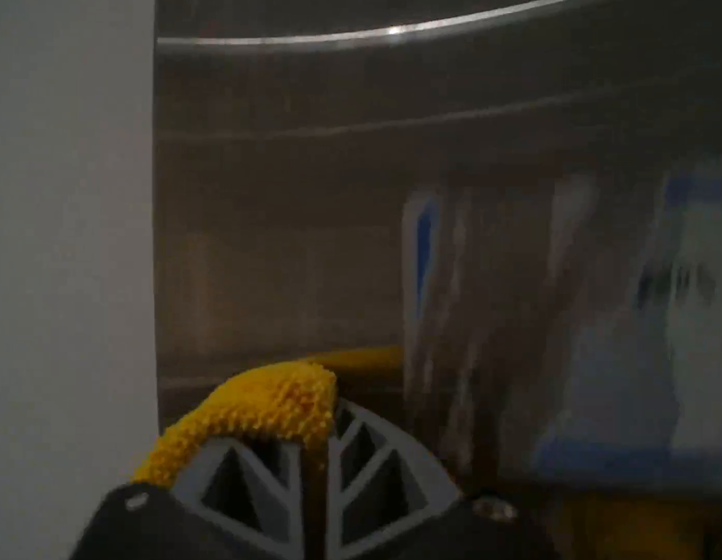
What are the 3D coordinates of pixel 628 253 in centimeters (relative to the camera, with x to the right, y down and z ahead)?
(4.7, -0.5, 8.9)

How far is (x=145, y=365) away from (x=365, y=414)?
0.401 feet

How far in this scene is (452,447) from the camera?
10.0 cm

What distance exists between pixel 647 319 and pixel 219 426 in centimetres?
8.0

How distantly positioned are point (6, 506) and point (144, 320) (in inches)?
6.60

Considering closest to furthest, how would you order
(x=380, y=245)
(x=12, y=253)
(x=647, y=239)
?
(x=647, y=239)
(x=380, y=245)
(x=12, y=253)

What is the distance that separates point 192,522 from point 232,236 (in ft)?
0.24

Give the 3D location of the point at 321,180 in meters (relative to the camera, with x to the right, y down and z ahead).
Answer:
(-0.009, -0.023, 0.115)

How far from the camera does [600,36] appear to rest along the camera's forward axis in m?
0.09

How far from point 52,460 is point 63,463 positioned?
0.034ft

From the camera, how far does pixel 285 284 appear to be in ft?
0.39

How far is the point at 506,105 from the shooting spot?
0.10 metres

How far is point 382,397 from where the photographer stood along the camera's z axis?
10.7 centimetres

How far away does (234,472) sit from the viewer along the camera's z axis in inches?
3.41

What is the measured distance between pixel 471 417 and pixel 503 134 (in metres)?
0.06

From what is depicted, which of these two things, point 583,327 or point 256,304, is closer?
point 583,327

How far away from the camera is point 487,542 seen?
6.6 cm

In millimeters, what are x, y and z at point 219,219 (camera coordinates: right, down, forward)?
(-37, -16, 128)

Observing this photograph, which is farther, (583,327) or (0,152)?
(0,152)

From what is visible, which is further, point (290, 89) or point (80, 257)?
point (80, 257)

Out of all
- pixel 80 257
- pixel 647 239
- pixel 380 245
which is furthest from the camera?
pixel 80 257

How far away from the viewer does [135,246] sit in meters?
0.20

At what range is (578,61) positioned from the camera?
0.305 feet
